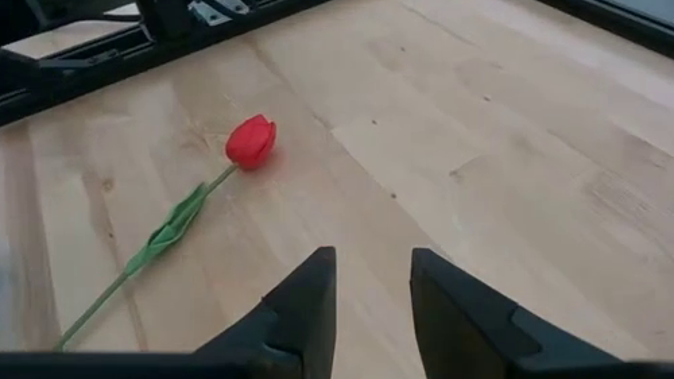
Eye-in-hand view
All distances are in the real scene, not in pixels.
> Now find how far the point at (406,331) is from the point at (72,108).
Approximately 0.398 metres.
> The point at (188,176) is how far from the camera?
Approximately 0.356 metres.
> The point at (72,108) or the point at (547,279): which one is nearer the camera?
The point at (547,279).
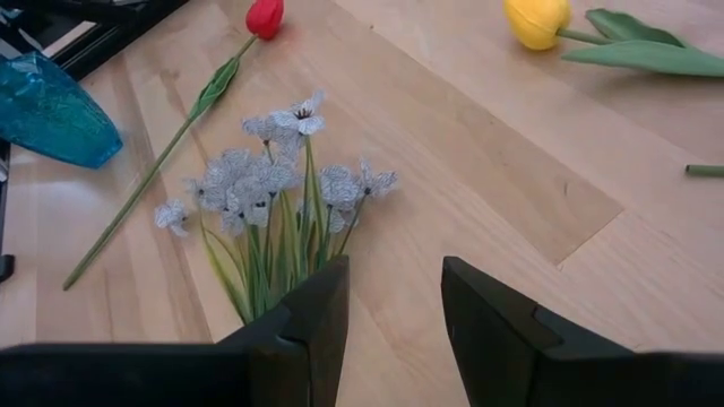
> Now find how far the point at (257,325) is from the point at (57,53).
Approximately 0.660 metres.
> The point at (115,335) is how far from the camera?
Approximately 0.261 metres.
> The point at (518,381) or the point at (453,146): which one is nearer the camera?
The point at (518,381).
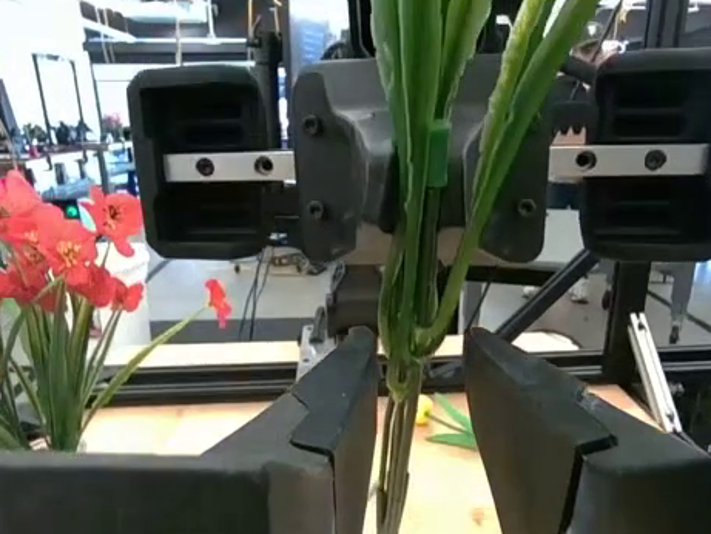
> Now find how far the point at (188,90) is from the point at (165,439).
Approximately 0.551 metres.
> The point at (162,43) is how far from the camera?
Approximately 4.582 metres.
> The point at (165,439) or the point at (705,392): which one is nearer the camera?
The point at (165,439).
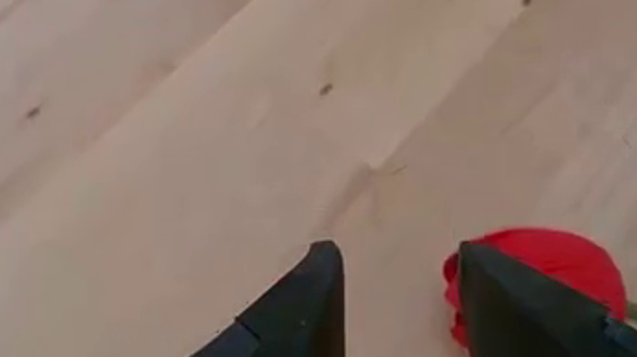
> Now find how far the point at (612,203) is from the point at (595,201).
Approximately 0.005 metres.
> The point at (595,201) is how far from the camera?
Approximately 0.186 metres.
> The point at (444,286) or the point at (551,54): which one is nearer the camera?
The point at (444,286).
